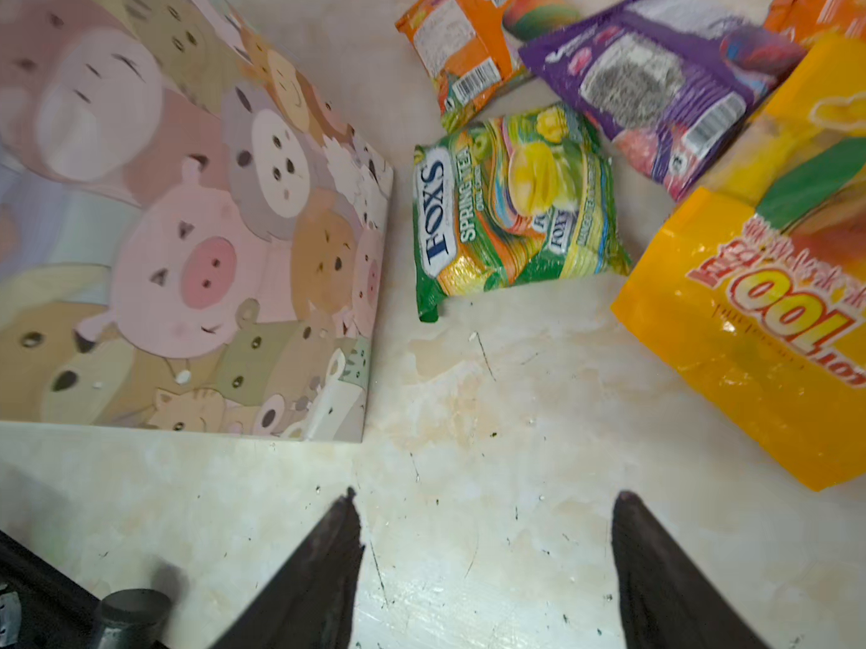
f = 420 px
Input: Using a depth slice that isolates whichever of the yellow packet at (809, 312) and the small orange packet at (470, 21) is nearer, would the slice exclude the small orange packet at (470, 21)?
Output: Yes.
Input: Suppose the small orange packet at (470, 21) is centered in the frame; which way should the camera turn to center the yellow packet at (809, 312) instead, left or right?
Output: Right.
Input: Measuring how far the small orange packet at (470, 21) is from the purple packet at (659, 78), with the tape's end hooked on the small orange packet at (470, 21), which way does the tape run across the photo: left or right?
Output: Right.
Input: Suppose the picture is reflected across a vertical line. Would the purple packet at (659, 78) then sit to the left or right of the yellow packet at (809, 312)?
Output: Right.
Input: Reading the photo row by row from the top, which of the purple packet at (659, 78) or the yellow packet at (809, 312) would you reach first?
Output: The purple packet.
